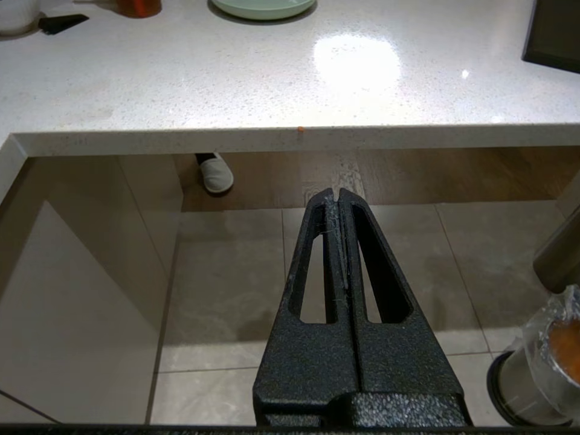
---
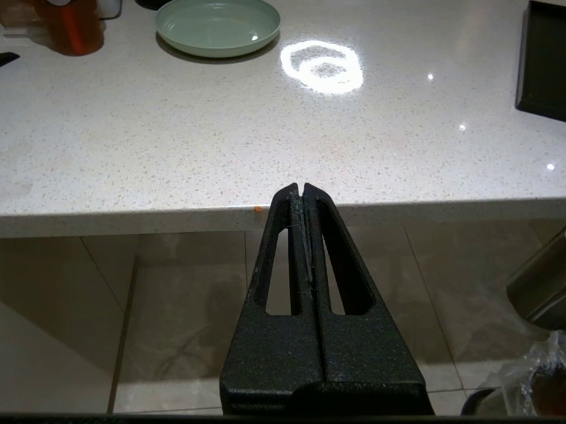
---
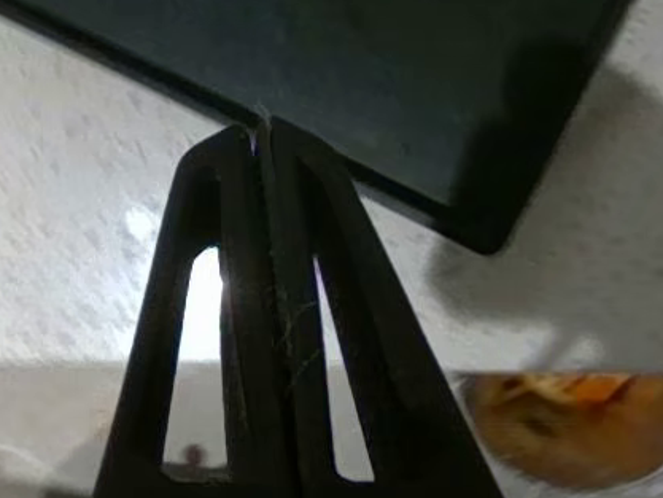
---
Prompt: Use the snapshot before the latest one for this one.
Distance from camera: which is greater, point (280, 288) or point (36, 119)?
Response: point (280, 288)

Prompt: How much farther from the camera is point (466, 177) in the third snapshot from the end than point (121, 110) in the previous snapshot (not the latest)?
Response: 1.213 m

